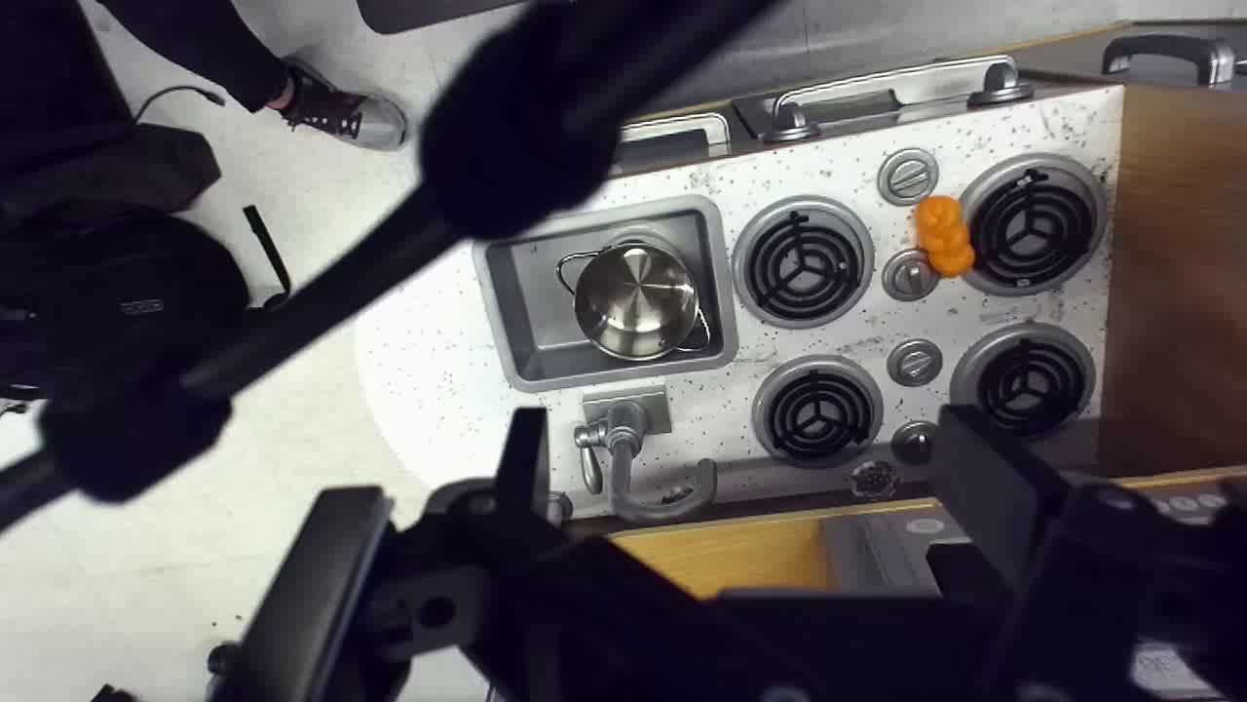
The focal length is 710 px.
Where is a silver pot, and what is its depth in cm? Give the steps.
Position in the image: (638, 300)
Endpoints: (576, 317), (696, 287)
Apparent size = sqrt((696 - 576)^2 + (317 - 287)^2) = 124 px
Physical size: about 13.2 cm
Depth = focal length * physical size / apparent size = 710 * 13.2 / 124 = 75.6 cm
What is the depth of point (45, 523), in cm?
163.0
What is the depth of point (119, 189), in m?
1.280
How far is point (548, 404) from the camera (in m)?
0.793
